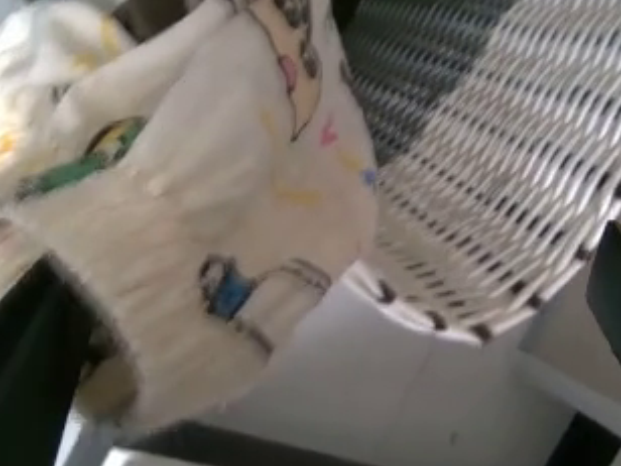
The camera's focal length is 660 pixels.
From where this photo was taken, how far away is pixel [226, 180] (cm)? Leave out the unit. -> 12.7
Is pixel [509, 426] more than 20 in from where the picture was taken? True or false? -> True.
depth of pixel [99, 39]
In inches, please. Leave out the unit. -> 6.7
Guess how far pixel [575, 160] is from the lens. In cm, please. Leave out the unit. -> 32.3
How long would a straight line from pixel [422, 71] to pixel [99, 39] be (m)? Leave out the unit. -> 0.294
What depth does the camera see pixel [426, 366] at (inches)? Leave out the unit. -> 35.5
